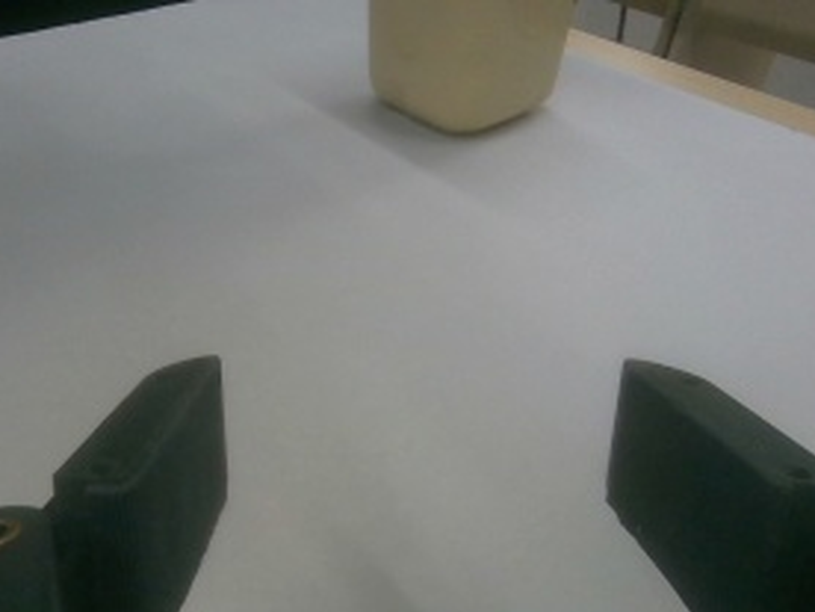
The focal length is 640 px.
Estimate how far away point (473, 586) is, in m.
0.16
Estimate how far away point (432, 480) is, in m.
0.18
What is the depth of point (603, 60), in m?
0.41
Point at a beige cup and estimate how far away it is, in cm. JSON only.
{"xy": [465, 51], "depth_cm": 29.9}
